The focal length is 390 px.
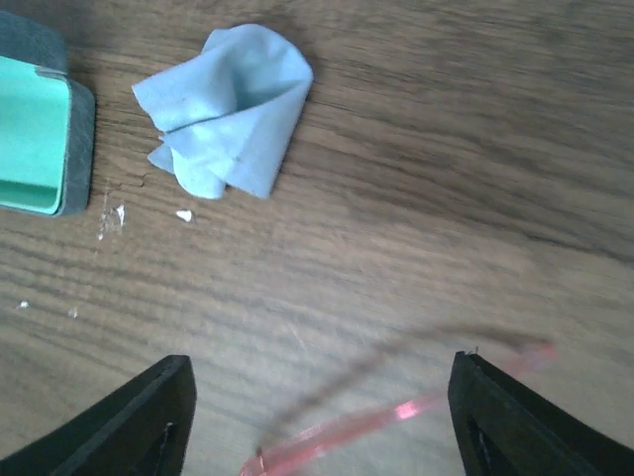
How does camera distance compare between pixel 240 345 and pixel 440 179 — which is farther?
pixel 240 345

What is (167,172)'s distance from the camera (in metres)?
0.188

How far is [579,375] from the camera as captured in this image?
15.6 centimetres

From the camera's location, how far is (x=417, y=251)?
165mm

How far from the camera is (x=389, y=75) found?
16.0 centimetres

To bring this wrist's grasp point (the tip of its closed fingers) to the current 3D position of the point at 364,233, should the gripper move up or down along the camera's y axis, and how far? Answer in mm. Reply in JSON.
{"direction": "up", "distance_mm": 36}

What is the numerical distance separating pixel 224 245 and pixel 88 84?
4.25 inches

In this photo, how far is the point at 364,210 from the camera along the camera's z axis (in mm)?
168

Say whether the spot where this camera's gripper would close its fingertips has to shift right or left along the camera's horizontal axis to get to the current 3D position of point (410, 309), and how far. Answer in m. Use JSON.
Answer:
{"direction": "right", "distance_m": 0.040}

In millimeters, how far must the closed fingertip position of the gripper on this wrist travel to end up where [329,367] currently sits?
89

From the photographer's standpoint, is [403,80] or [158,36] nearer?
[403,80]

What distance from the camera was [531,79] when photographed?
14.8 centimetres

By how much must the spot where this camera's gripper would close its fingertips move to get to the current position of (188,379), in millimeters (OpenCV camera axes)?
(-34, 1, 3)

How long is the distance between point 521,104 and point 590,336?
9.6 centimetres

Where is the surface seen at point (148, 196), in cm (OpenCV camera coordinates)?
(-8.3, -2.0, 19.2)

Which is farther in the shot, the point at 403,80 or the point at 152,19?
the point at 152,19

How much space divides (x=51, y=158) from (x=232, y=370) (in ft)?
0.477

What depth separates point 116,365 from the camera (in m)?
0.208

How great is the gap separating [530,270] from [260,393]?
135mm

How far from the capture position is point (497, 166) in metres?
0.154

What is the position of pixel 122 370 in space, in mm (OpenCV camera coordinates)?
(-104, 71, 207)

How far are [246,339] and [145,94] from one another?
11.6 cm

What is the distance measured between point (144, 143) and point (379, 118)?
11.5cm

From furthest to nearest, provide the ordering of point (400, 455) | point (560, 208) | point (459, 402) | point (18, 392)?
point (18, 392) → point (400, 455) → point (560, 208) → point (459, 402)

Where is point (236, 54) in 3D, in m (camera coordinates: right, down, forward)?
(-0.030, -0.070, 0.146)

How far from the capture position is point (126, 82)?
0.617ft

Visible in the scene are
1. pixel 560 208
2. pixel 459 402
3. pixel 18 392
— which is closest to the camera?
pixel 459 402
